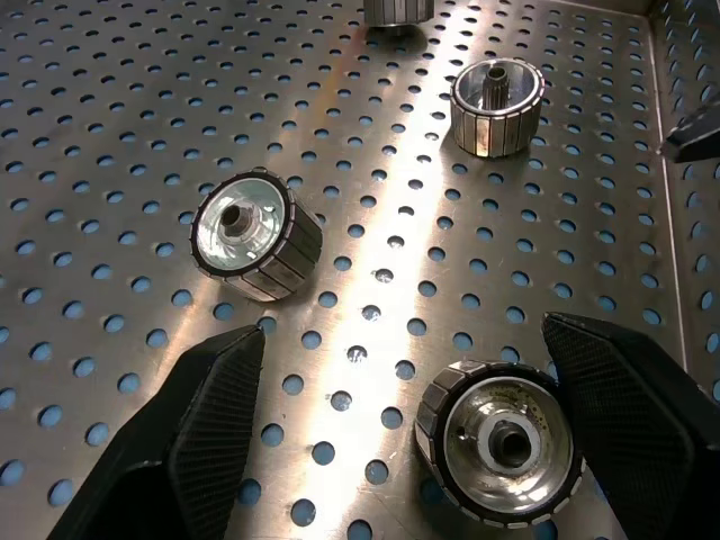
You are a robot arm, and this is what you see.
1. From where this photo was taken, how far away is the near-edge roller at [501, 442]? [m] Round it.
0.09 metres
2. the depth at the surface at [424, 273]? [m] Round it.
0.15 metres
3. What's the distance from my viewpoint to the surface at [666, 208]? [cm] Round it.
17 centimetres
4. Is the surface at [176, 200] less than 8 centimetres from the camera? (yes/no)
no
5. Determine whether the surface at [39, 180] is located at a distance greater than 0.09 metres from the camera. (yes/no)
yes
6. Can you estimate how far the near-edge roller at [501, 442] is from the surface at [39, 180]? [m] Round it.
0.18 metres
